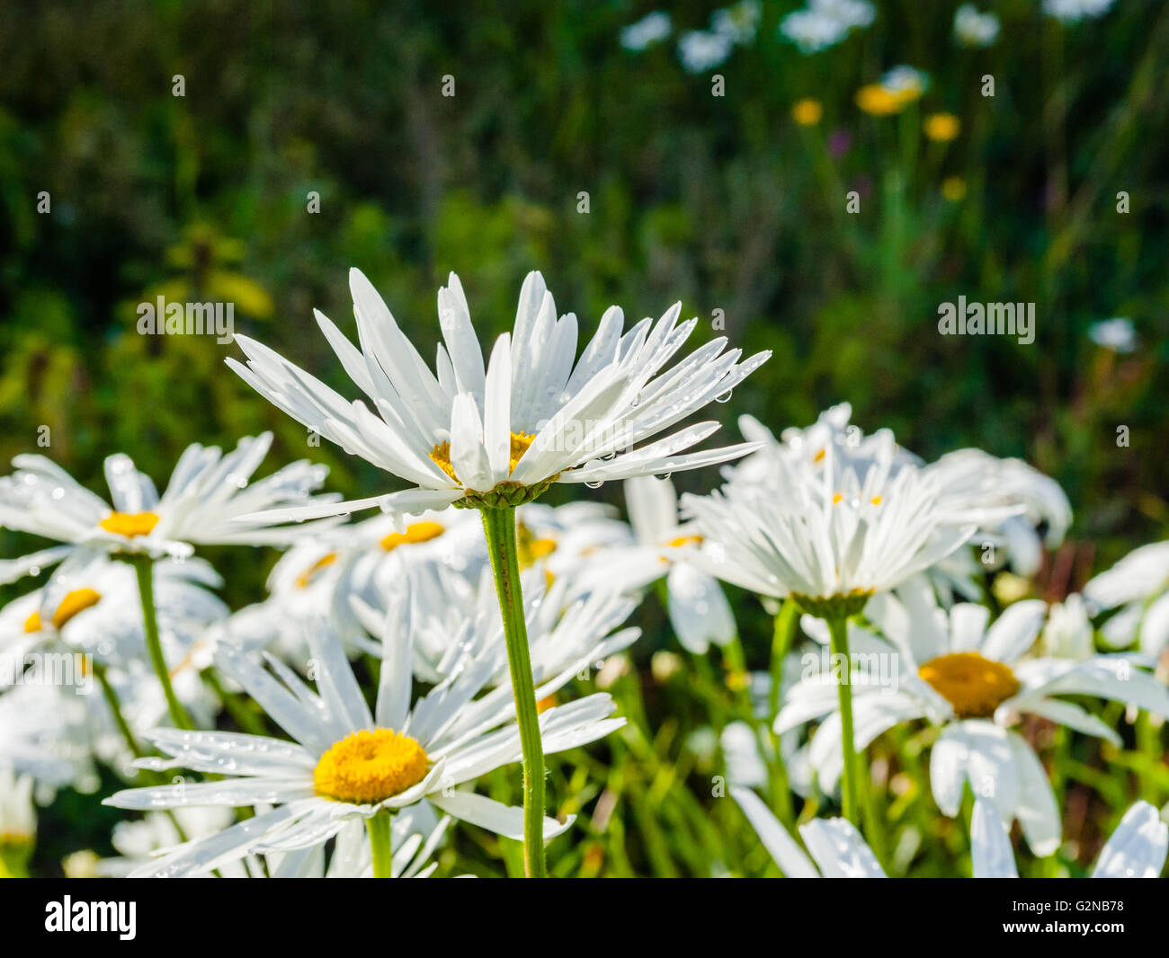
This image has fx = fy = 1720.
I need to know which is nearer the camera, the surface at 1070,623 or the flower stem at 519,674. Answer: flower stem at 519,674
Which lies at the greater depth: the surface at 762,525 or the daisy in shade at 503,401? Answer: surface at 762,525
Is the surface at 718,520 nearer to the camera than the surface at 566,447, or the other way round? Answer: surface at 566,447
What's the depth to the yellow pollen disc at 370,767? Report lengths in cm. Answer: 26.1
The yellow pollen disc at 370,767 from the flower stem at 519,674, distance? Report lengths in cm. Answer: 3.9
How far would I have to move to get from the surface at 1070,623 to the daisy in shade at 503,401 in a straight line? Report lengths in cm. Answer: 16.5
